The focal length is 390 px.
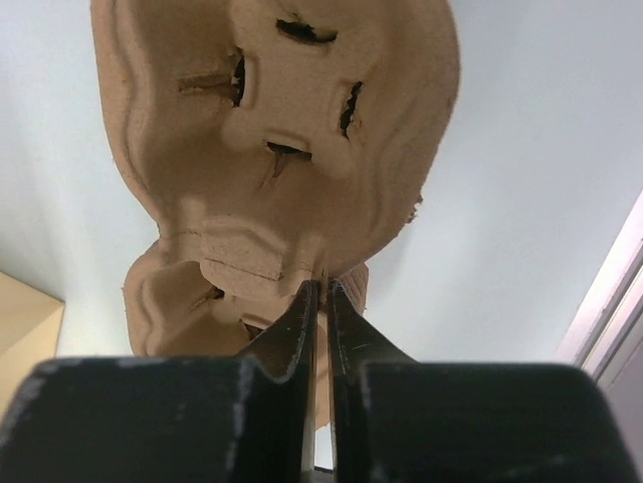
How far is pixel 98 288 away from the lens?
301mm

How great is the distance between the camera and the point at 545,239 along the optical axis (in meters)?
0.212

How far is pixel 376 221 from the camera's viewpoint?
0.129 metres

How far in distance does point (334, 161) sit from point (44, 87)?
0.190m

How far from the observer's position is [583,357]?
25.4 centimetres

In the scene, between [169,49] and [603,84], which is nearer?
[169,49]

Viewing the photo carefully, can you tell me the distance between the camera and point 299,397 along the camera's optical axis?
0.048 meters

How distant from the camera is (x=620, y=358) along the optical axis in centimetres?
25.3

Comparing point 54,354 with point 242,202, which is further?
point 54,354

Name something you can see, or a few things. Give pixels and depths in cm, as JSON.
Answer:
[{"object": "pulp cup carrier", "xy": [291, 131], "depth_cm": 15.3}]

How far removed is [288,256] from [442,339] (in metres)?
0.164

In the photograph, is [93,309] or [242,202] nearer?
[242,202]

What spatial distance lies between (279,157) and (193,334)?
101 millimetres

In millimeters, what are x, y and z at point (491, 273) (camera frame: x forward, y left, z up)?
(229, -97, -17)

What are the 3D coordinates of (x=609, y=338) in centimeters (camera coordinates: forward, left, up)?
(24.5, -17.9, -5.9)

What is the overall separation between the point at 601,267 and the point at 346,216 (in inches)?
6.49

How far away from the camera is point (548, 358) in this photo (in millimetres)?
255

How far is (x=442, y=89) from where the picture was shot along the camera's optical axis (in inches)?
4.14
